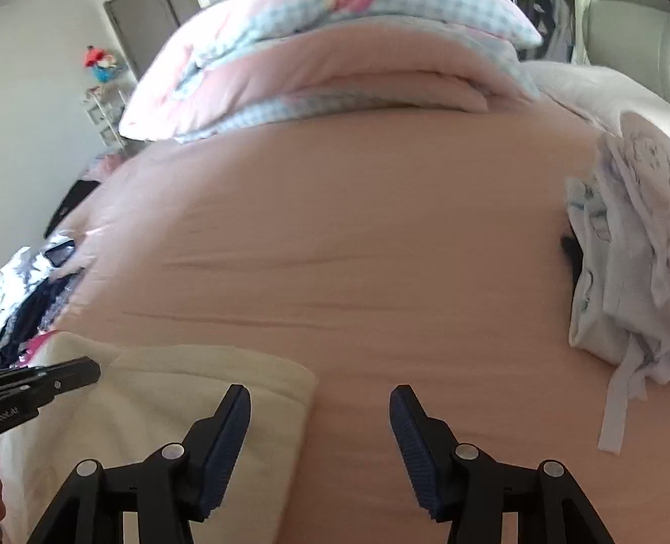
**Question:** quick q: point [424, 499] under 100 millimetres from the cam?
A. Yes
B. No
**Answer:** A.

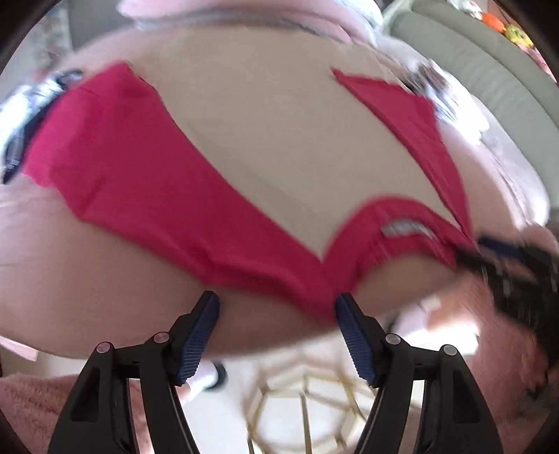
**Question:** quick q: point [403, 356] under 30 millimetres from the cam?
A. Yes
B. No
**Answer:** B.

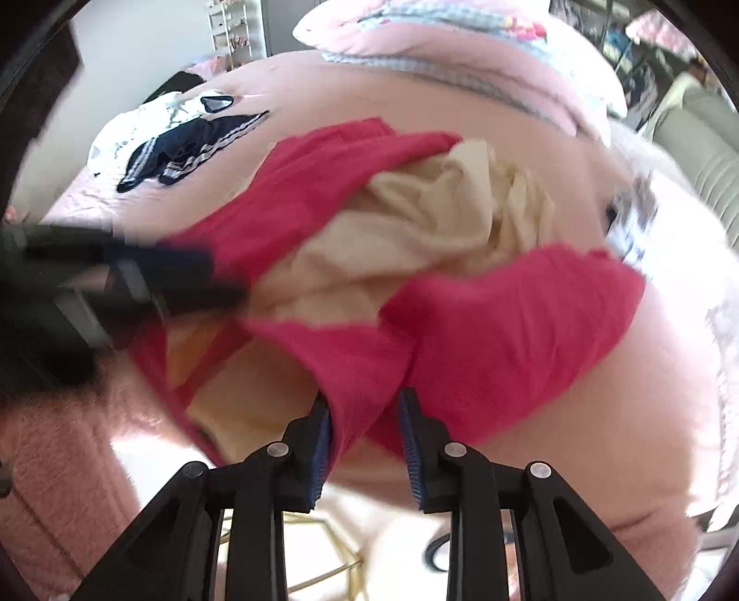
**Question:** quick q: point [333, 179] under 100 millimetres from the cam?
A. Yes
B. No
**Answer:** B.

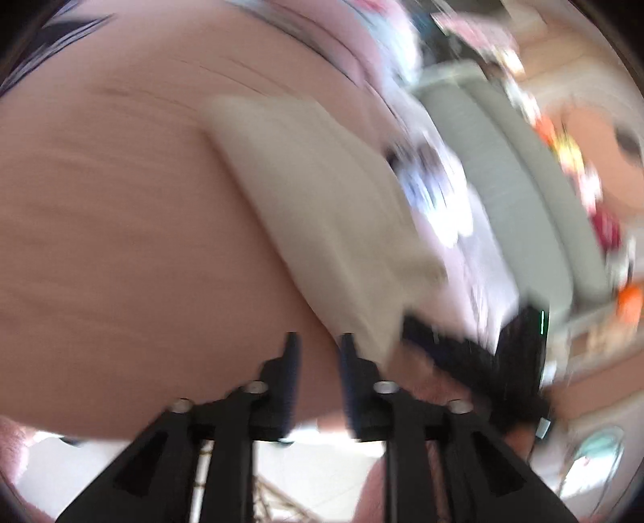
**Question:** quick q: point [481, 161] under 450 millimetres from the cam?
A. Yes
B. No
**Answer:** B.

